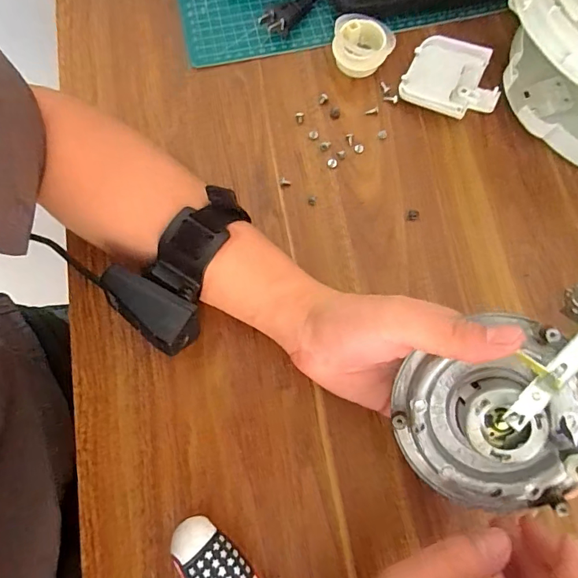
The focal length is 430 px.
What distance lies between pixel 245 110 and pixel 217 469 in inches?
11.44

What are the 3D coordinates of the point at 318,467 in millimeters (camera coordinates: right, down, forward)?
(21, 124, 303)

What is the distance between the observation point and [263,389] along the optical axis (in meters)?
0.317

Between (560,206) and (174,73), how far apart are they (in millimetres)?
353

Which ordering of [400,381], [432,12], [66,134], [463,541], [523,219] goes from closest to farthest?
[463,541], [400,381], [66,134], [523,219], [432,12]

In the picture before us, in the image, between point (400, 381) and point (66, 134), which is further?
point (66, 134)

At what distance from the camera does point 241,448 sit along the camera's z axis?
1.005 feet

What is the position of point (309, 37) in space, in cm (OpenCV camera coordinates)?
(1.9, -22.8, 39.4)

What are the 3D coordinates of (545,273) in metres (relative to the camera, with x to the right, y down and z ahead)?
(0.203, -0.013, 0.344)

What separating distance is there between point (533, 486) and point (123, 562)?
258mm

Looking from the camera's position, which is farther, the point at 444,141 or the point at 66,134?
the point at 444,141

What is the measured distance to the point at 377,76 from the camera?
1.259 feet

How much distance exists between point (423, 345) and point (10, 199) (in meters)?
0.248

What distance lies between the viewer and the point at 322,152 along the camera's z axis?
37.0 centimetres

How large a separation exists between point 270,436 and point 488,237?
9.22 inches

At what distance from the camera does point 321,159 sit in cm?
36.9

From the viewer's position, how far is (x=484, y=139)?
37.4 cm

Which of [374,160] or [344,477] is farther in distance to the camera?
[374,160]

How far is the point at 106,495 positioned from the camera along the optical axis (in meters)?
0.298

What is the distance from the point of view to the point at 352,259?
13.50 inches

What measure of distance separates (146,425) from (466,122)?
35.6 centimetres

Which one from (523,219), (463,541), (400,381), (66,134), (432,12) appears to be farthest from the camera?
(432,12)

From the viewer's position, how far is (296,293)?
0.888 ft
